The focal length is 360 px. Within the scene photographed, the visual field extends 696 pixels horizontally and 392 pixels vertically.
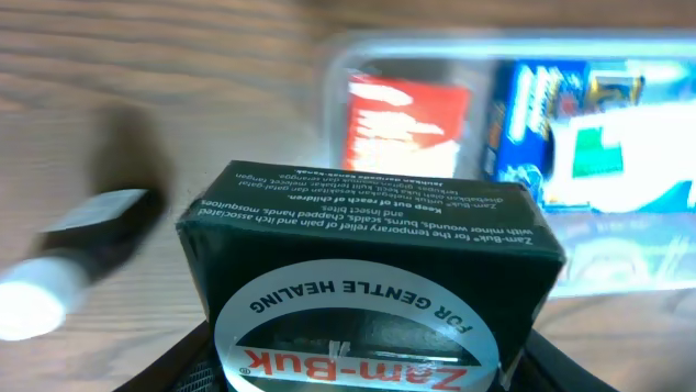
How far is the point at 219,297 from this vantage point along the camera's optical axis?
0.214ft

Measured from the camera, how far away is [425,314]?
0.062 metres

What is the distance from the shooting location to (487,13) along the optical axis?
0.761ft

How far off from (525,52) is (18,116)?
1.097 ft

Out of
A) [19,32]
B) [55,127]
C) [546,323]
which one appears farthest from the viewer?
[546,323]

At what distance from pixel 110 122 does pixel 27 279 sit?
0.384ft

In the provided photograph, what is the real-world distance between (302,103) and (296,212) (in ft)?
0.626

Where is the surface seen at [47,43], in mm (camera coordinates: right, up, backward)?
(-179, 91, -212)

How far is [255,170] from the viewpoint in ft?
0.245

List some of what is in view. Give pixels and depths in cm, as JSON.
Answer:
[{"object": "white cap", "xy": [33, 301], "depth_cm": 15.1}, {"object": "dark green Zam-Buk box", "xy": [369, 245], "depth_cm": 5.7}, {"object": "container", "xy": [610, 47], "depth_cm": 24.8}]

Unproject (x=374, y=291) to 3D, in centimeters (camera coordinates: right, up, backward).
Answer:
(0.5, -1.6, -6.1)

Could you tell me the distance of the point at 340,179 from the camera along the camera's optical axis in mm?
74

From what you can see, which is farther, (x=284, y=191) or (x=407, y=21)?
(x=407, y=21)

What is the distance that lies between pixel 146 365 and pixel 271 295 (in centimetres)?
31.7

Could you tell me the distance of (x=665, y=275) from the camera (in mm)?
318

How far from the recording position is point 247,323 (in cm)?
6.7

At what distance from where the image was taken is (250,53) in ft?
0.740

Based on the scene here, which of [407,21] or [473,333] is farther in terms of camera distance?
[407,21]
